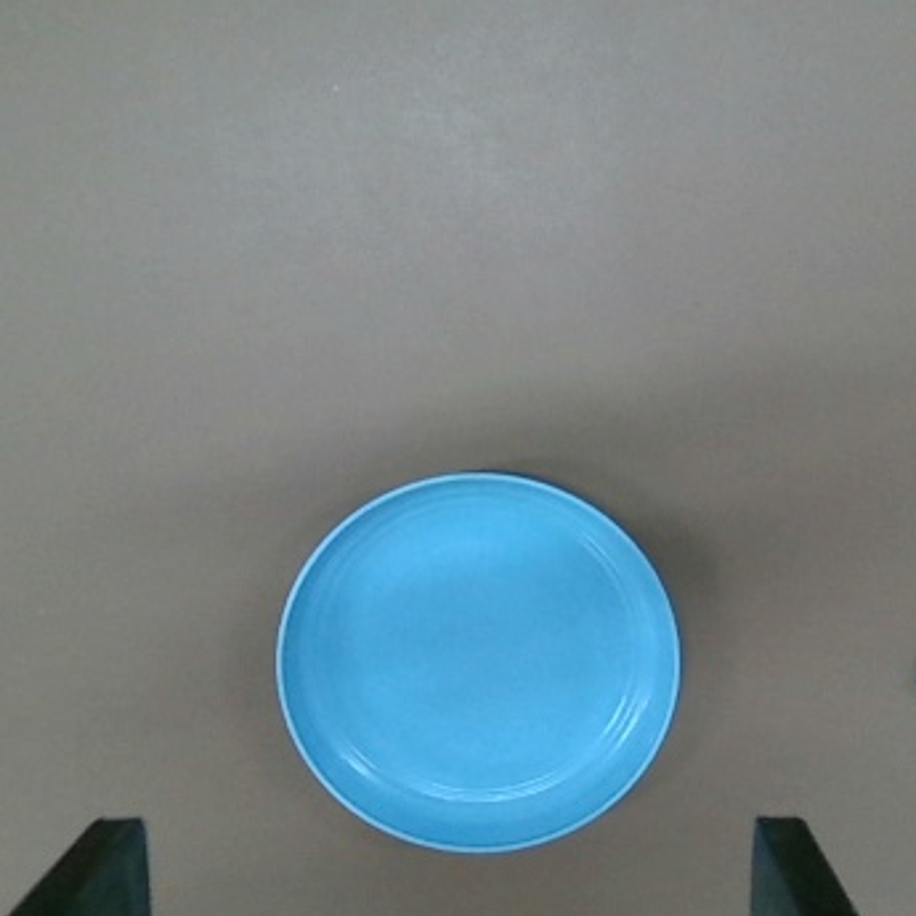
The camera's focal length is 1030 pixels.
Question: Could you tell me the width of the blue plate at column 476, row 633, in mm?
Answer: 196

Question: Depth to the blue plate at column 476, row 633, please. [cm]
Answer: 52.2

